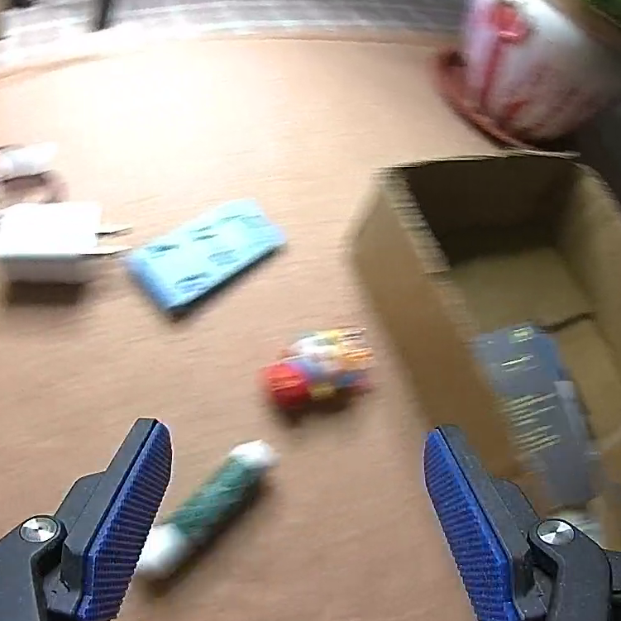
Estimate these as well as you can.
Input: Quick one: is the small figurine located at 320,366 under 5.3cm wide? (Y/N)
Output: Y
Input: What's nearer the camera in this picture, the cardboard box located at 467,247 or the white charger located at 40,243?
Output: The white charger
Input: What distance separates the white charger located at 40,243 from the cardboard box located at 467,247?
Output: 24.6cm
